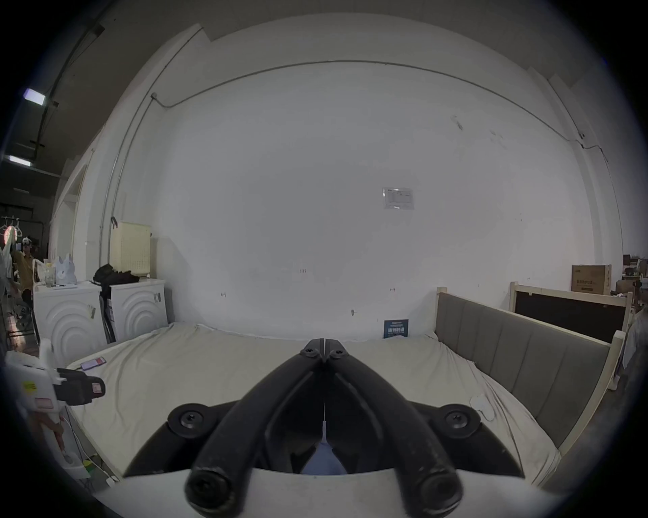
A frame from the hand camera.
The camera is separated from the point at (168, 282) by 143.7 centimeters.
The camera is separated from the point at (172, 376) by 55.9 centimeters.
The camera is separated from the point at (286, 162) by 135.0 centimeters.
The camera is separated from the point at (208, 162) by 142.0 centimeters.
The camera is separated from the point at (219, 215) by 138.8 centimeters.
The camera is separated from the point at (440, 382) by 58.6 centimeters.
